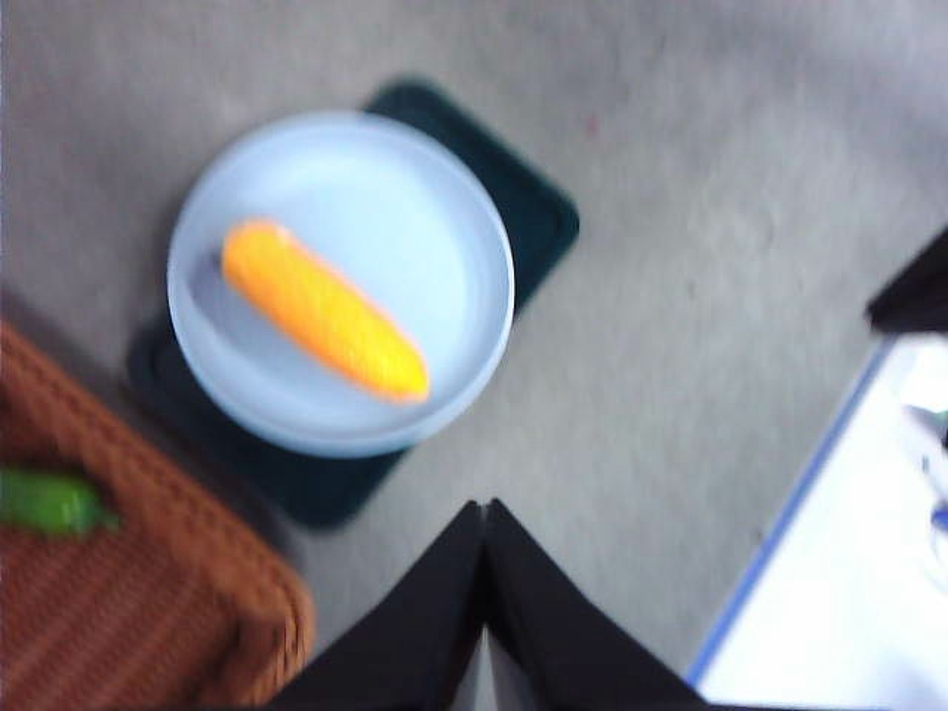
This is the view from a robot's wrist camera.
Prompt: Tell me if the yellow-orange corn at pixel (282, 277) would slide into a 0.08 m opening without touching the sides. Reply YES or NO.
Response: YES

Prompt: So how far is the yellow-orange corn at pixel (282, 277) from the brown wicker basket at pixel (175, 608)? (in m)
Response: approximately 0.190 m

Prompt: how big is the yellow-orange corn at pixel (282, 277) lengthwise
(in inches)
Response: approximately 5.9 in

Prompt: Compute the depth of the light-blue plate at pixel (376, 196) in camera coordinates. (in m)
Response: approximately 0.452 m

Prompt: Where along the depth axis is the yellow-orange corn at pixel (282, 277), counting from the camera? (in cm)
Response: approximately 38.4 cm

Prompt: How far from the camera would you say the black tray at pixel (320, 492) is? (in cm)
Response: approximately 39.9 cm

